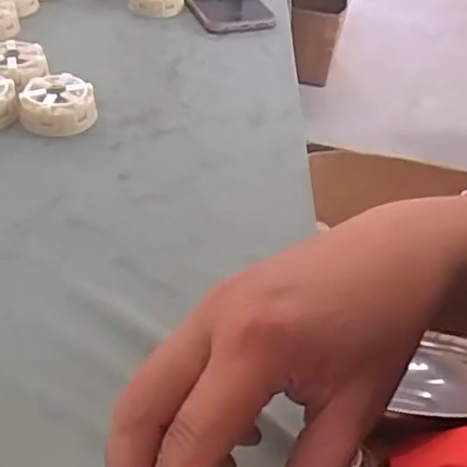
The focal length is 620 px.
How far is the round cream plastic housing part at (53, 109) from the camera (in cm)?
51.3
